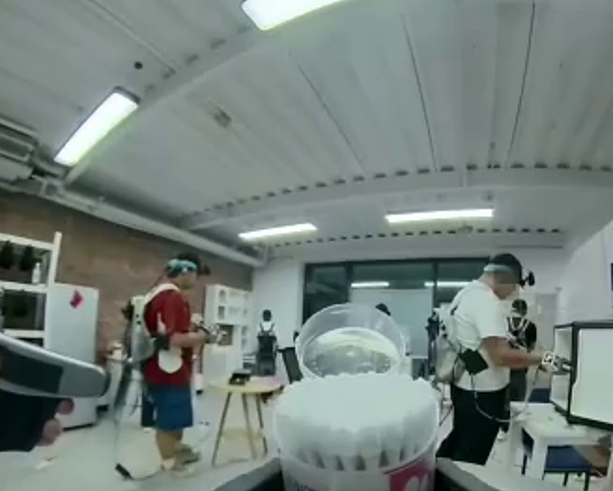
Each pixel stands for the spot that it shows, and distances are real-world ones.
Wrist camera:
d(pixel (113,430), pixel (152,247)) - 2.6 metres
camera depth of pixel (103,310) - 3.4 metres
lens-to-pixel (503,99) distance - 1.8 metres
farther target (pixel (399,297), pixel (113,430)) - Pixel (399,297)
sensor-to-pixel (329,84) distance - 2.0 metres
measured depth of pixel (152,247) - 4.2 metres
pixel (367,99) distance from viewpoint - 2.1 metres
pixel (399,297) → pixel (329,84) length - 3.5 metres
